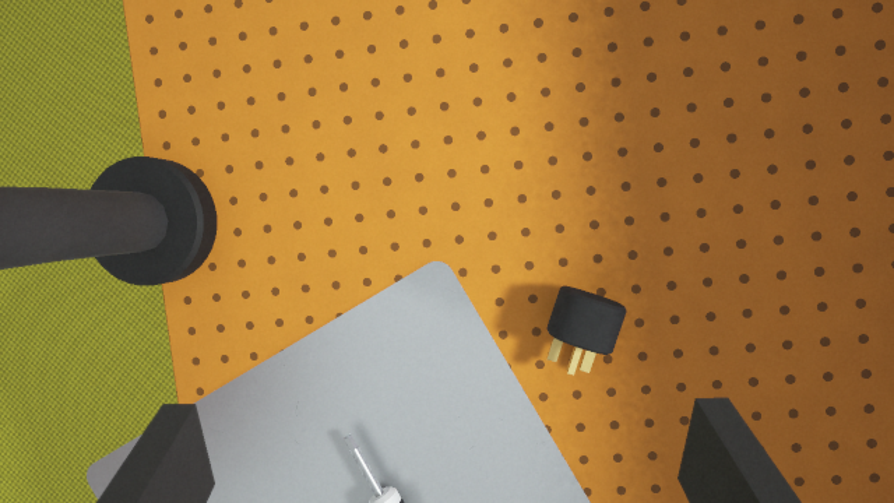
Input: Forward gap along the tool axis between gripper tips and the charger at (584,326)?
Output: 21.9 cm
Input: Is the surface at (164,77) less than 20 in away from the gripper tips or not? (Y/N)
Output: Y
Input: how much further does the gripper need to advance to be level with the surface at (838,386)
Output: 22.1 cm
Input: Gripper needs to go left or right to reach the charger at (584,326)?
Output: right
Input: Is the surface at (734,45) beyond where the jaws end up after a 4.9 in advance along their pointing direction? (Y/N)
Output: Y
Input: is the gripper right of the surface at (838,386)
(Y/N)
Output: N
